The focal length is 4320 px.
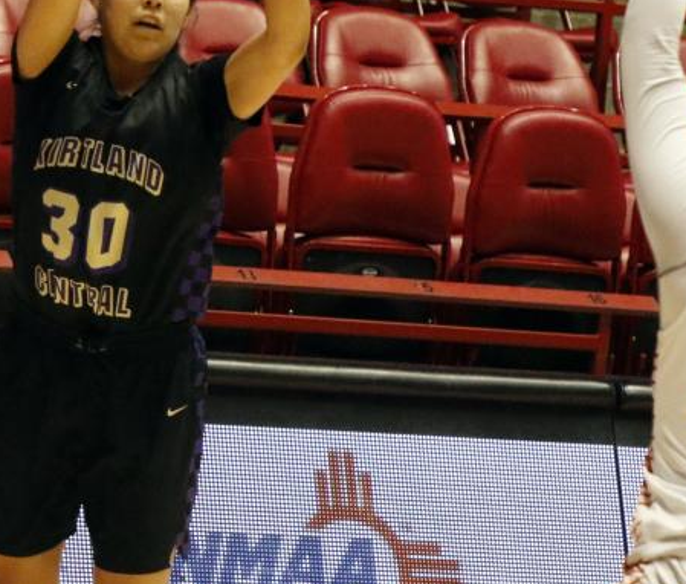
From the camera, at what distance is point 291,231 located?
12.9 metres

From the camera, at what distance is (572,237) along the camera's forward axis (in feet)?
42.8

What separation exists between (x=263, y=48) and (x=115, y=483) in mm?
781

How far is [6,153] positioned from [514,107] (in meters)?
2.90

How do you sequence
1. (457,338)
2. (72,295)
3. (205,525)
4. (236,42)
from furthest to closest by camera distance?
1. (236,42)
2. (457,338)
3. (205,525)
4. (72,295)

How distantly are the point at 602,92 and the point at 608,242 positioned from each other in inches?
117

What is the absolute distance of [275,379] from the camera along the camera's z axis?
10304 mm

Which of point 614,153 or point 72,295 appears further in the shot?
point 614,153

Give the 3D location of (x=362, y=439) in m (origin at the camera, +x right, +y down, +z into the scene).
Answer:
(0.05, 0.35, 10.33)

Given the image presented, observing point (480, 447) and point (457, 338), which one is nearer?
point (480, 447)

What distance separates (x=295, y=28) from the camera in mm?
7200

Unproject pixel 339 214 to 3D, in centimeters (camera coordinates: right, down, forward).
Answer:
(-1, -23, 1285)

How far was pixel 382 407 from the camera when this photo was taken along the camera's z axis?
410 inches

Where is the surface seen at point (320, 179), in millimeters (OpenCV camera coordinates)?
(-68, -332, 12776)

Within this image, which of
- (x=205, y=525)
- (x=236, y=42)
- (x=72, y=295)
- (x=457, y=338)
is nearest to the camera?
(x=72, y=295)

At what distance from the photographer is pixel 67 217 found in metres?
7.21

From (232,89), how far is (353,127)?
5491mm

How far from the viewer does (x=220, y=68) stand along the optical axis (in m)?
7.38

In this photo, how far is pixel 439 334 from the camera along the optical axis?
12248 millimetres

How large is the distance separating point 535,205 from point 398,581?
120 inches

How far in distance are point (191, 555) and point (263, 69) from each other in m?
2.94

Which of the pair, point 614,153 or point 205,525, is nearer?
point 205,525

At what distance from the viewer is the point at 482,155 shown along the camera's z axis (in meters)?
13.0
